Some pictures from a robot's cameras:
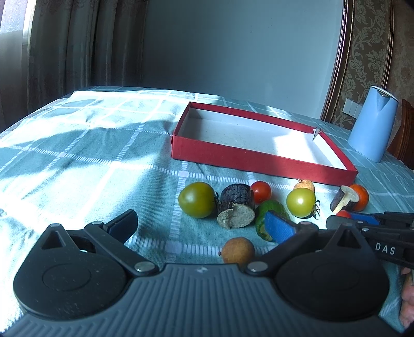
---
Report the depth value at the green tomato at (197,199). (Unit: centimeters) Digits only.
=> 16.7
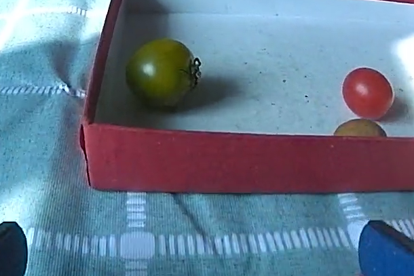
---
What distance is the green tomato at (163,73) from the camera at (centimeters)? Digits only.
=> 23.9
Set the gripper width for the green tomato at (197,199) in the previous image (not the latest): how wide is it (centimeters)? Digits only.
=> 3.4
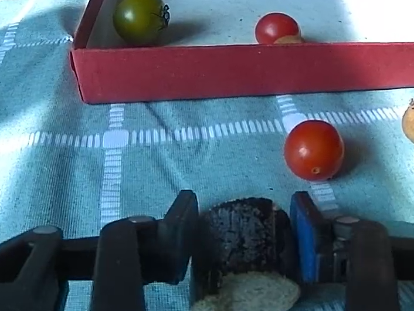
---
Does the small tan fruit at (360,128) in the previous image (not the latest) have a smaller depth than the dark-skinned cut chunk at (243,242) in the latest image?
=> No.
